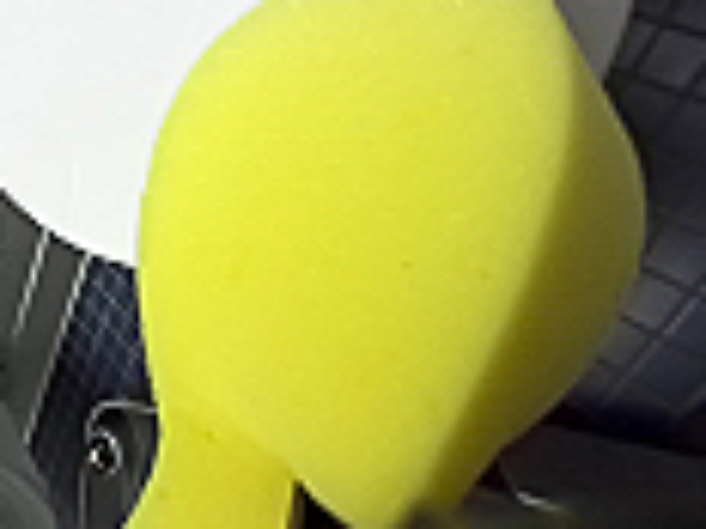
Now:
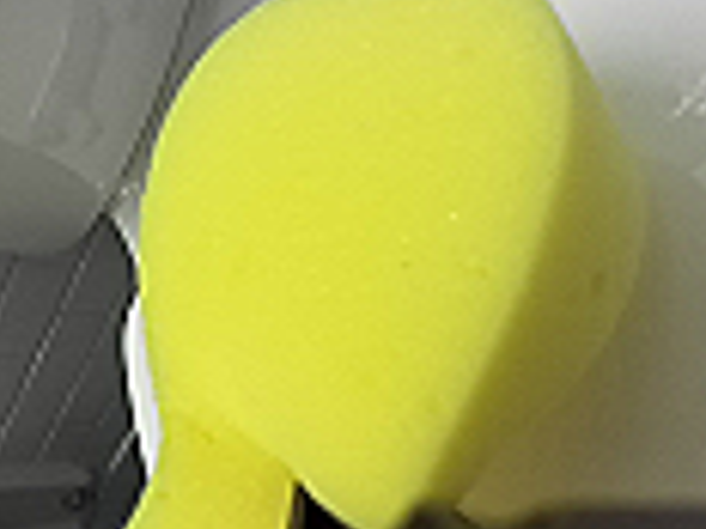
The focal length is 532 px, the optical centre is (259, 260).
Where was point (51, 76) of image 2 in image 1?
out of view
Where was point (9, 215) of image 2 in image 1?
out of view
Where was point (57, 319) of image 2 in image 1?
out of view
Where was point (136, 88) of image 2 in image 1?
out of view
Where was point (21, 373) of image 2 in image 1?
out of view
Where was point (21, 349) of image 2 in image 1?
out of view
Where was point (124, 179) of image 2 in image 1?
out of view
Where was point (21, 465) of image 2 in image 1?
out of view
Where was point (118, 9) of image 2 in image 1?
out of view
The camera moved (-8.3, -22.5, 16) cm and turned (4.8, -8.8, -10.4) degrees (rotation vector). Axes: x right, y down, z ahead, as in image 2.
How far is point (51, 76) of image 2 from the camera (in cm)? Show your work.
Same point in image 1: out of view, so can't triangulate
Depth ≈ 37.2 cm
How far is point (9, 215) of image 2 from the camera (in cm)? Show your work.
Same point in image 1: out of view, so can't triangulate
Depth ≈ 42.6 cm
